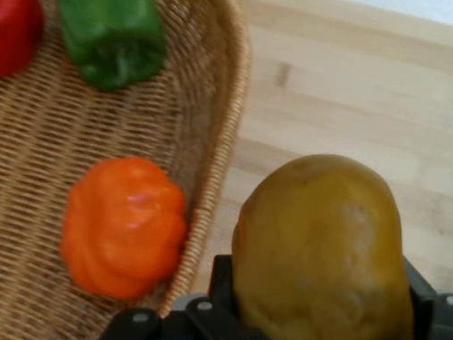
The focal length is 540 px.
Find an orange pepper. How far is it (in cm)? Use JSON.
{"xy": [125, 227], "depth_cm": 28.8}
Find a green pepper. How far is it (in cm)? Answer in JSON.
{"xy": [110, 27], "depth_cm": 34.0}
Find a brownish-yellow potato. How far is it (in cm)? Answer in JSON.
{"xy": [324, 259], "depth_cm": 14.1}
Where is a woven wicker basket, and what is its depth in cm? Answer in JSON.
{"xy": [216, 153], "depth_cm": 30.2}
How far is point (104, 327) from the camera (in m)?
0.337
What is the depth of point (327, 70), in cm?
40.0
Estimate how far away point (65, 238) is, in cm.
31.0
